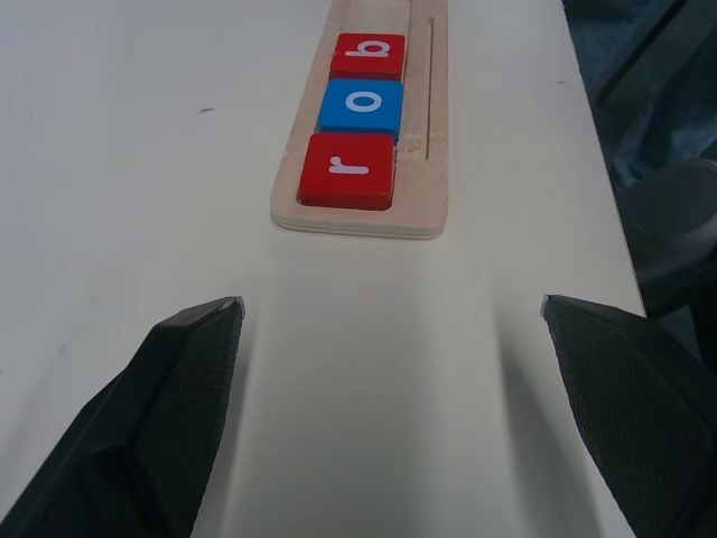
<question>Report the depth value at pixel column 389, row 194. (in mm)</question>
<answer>145 mm</answer>
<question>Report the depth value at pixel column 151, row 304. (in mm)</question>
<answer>135 mm</answer>
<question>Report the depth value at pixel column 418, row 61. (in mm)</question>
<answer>197 mm</answer>
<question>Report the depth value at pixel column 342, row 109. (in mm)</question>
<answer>171 mm</answer>
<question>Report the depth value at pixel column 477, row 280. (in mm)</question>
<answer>137 mm</answer>
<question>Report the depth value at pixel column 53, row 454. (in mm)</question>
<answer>60 mm</answer>
